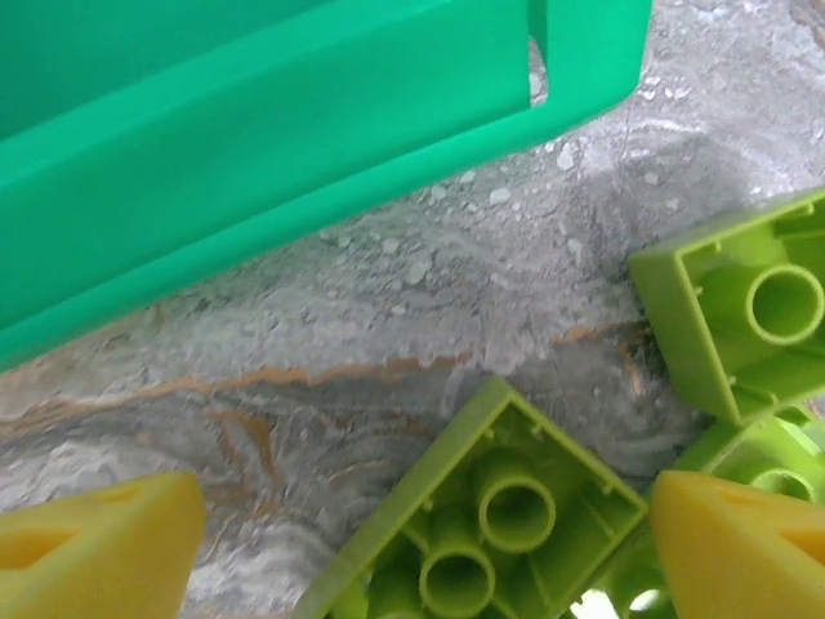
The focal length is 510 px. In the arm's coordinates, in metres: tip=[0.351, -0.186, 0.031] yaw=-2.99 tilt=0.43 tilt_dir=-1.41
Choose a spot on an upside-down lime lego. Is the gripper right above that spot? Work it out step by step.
Upside-down lime lego: at (490, 530)
Spot straight below the gripper: (425, 500)
Error right in the image ≈ 0.011 m
Error up in the image ≈ -0.003 m
Image right, in the arm's axes = (cos(yaw), sin(yaw)) = (cos(-2.99), sin(-2.99)) = (-0.989, -0.151)
Image up, in the arm's axes = (-sin(yaw), cos(yaw)) = (0.151, -0.989)
Move = error right × image right + error up × image up = 0.011 × (-0.989, -0.151) + (-0.003) × (0.151, -0.989) = (-0.011, 0.001) m
New position = tip + move = (0.351, -0.186) + (-0.011, 0.001) = (0.340, -0.185) m
Distance to move = √((-0.011)² + 0.001²) = 0.011 m
Lined up (within 0.02 m)? 0.011 < 0.02, so yes
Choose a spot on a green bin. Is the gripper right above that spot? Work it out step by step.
Green bin: at (258, 129)
Spot straight below the gripper: (425, 500)
Error right in the image ≈ -0.021 m
Error up in the image ≈ 0.058 m
Image right, in the arm's axes = (cos(yaw), sin(yaw)) = (cos(-2.99), sin(-2.99)) = (-0.989, -0.151)
Image up, in the arm's axes = (-sin(yaw), cos(yaw)) = (0.151, -0.989)
Move = error right × image right + error up × image up = -0.021 × (-0.989, -0.151) + 0.058 × (0.151, -0.989) = (0.030, -0.054) m
New position = tip + move = (0.351, -0.186) + (0.030, -0.054) = (0.381, -0.240) m
Distance to move = √(0.030² + (-0.054)²) = 0.062 m
Lined up (within 0.02 m)? 0.062 ≥ 0.02, so no
